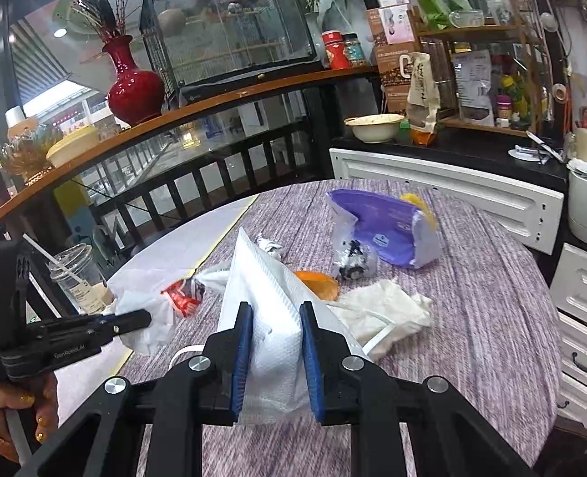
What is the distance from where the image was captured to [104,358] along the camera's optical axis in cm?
31.1

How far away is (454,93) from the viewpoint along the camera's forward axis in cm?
72.5

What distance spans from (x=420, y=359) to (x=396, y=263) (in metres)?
0.149

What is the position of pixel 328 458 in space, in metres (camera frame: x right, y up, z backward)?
(0.031, -0.174, -0.170)

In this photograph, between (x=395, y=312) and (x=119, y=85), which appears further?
(x=119, y=85)

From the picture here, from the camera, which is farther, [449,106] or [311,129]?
[311,129]

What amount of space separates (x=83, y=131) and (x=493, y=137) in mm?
1168

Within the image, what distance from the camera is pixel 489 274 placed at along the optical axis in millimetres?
289

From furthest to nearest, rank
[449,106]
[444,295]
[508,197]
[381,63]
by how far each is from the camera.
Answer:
[381,63]
[449,106]
[508,197]
[444,295]

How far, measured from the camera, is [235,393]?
0.069 meters

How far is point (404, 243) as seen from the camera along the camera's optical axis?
0.355 m

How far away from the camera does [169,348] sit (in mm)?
316

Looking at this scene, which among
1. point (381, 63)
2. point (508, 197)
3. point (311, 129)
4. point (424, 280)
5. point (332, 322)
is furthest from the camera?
point (311, 129)

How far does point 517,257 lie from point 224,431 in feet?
1.345

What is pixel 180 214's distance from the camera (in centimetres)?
137.5

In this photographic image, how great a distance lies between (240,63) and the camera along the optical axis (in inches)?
35.25

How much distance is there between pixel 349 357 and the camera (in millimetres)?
82

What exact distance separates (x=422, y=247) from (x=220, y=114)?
53.24 inches

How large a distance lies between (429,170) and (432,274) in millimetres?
433

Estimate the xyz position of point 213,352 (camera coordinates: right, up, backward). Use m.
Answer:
(-0.026, -0.037, -0.084)

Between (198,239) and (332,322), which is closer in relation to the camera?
(332,322)

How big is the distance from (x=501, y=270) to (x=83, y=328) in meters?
0.451

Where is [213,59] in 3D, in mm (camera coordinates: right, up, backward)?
(-301, 696, -896)
